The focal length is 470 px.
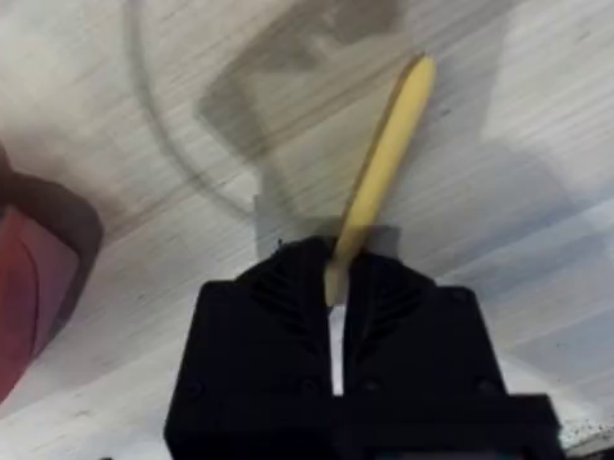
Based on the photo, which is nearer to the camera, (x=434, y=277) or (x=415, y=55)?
(x=415, y=55)

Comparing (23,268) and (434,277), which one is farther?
(434,277)

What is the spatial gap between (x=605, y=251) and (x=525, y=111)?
0.253 feet

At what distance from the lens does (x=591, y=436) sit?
25.4 cm

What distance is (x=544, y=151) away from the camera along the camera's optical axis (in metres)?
0.179

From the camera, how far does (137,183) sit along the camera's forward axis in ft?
0.659

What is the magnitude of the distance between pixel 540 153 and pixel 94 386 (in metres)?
0.253

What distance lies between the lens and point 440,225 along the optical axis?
0.199 metres

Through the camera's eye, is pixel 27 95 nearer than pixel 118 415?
Yes

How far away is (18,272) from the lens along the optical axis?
0.584 feet

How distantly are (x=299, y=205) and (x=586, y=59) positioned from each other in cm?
12.1

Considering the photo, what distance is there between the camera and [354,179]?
191 millimetres

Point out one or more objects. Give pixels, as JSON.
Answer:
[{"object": "yellow pen", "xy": [385, 141]}]

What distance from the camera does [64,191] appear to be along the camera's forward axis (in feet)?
0.674

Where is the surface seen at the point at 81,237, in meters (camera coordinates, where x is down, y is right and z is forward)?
(0.003, -0.101, 0.216)

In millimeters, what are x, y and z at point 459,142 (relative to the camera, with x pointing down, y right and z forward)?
(-35, 60, 180)

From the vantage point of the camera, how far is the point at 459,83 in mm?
170

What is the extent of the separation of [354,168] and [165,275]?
103mm
